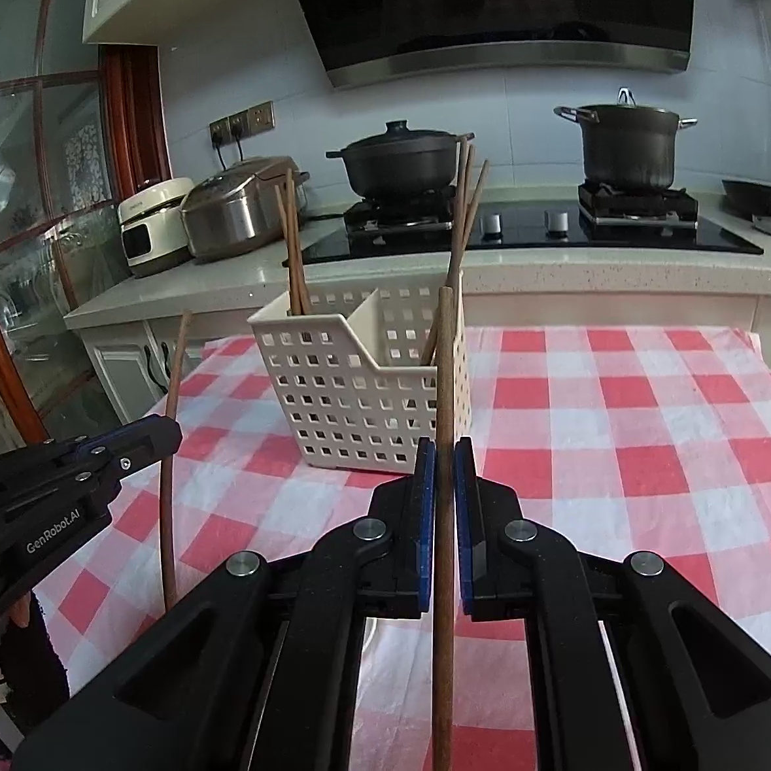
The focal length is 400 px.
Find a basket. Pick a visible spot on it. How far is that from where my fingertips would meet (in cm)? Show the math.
Where the fingertips would meet: at (446, 464), depth ≈ 12.9 cm
Basket: at (359, 400), depth ≈ 29.2 cm
Forward = object depth - fingertip depth = 29.2 - 12.9 = 16.3 cm
Right of the fingertips ≈ -6.3 cm
Down from the fingertips ≈ -0.2 cm
Distance = √(forward² + right² + down²) = √(16.3² + (-6.3)² + (-0.2)²) = 17.5 cm
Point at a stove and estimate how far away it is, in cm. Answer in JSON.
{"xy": [598, 217], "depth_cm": 65.8}
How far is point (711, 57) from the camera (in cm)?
69.4
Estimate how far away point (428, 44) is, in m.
0.751
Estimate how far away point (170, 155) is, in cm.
109.1
